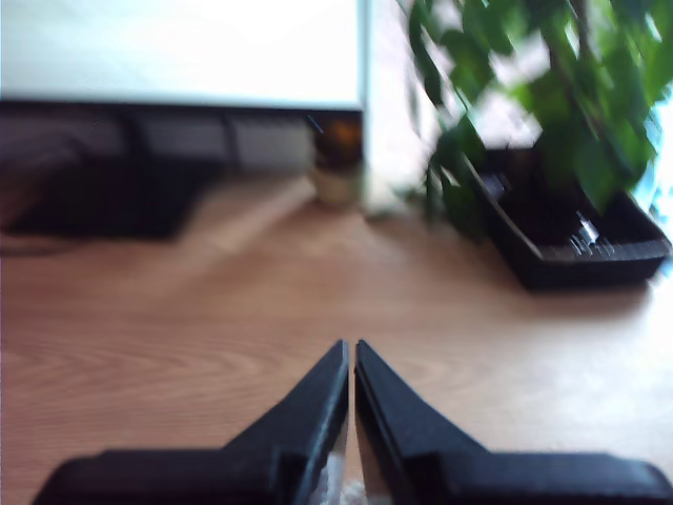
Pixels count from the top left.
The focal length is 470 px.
Operator: Tell me the distance from the viewpoint to pixel (192, 384). In mm, please.
Robot: around 321 mm
Operator: Seen from the camera, which is farther off, pixel (612, 200) or pixel (19, 440)?
Robot: pixel (612, 200)
Operator: What's the distance from my viewpoint to pixel (646, 167)? In mm, please.
Robot: around 415 mm
Operator: How far away does pixel (573, 69) sit from the point where this was shot? In mm, please.
Robot: around 354 mm
Operator: Is pixel (174, 68) or is pixel (14, 354) the farther one from the camera?
Robot: pixel (174, 68)
Operator: What is the direct line distance between pixel (646, 167) and pixel (573, 69)? In mm, please.
Robot: around 127 mm
